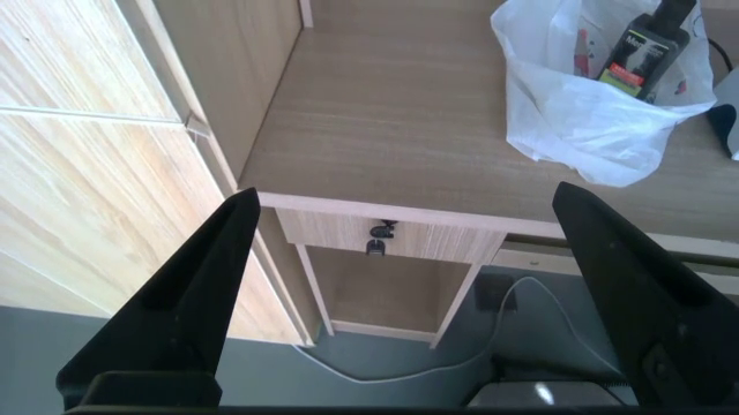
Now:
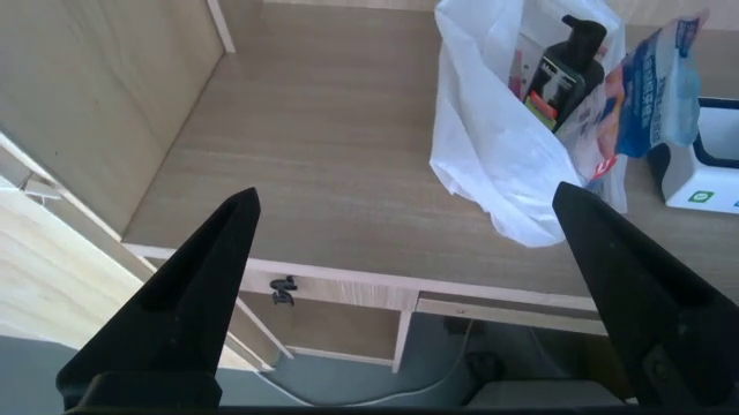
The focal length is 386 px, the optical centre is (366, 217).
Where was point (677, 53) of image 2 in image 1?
out of view
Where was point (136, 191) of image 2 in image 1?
[247, 145]
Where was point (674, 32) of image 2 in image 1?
out of view
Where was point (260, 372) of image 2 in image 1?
[302, 348]
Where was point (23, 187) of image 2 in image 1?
[186, 123]
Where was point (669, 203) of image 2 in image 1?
[735, 157]
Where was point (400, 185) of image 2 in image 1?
[486, 141]
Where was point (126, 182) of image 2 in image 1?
[242, 134]
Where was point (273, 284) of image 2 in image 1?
[372, 231]
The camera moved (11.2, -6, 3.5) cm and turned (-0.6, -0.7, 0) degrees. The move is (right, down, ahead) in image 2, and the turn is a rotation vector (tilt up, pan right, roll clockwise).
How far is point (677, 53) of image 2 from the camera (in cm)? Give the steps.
Same point in image 1: out of view, so can't triangulate
Depth: about 30.3 cm
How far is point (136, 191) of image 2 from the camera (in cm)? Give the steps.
Same point in image 1: (247, 145)
Lens distortion: small
Without the rotation = (247, 145) rotated by (0.6, 0.7, 0) degrees = (252, 141)
Parallax in x = 252 - 136 = 116 px
Pixels from centre = 252 - 366 = -114 px
Depth = (focal length * move right - pixels from centre * move ahead) / parallax = (386 * 11.2 - (-114) * 3.5) / 116 = (4323.2 - (-399)) / 116 = 4722.2 / 116 = 40.7 cm
